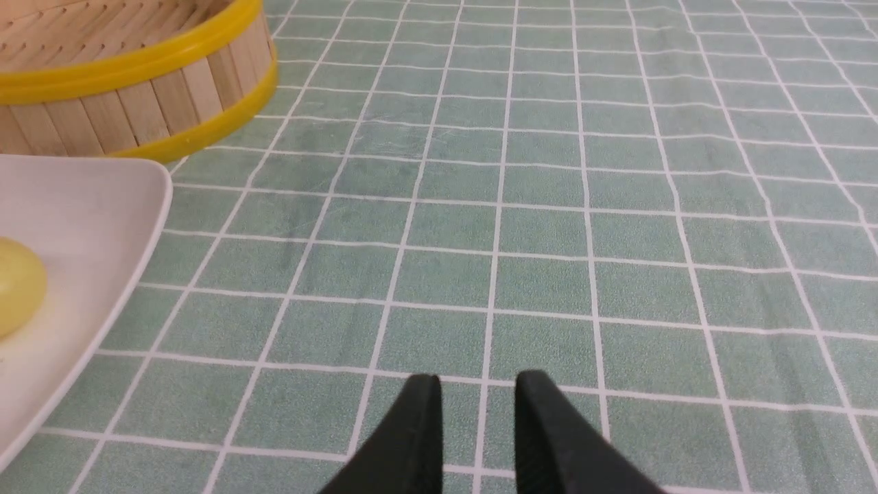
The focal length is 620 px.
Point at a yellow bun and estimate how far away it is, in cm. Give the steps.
Location: (22, 269)
Edge pixels: (23, 245), (23, 325)
Span in pixels = 325 - 245 = 80 px
Actual span ~ 3.6 cm
Distance = focal length * actual span / span in pixels = 620 * 3.6 / 80 = 27.9 cm
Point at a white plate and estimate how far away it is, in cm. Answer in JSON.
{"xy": [84, 204], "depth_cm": 33.6}
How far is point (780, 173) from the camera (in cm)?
36.5
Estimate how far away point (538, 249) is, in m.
0.321
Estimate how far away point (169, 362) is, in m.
0.271
